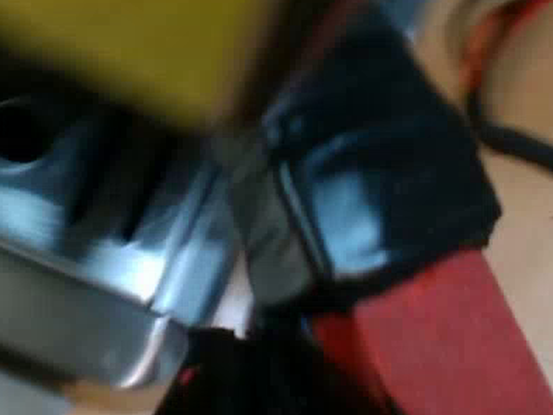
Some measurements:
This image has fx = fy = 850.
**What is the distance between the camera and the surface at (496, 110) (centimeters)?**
34.1 cm

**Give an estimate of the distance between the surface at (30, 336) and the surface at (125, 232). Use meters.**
0.037 m

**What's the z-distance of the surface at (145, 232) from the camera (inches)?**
9.2 in

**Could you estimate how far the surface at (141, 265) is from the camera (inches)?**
9.1 in

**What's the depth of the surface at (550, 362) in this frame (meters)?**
0.320 m

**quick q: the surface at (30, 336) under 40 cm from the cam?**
Yes

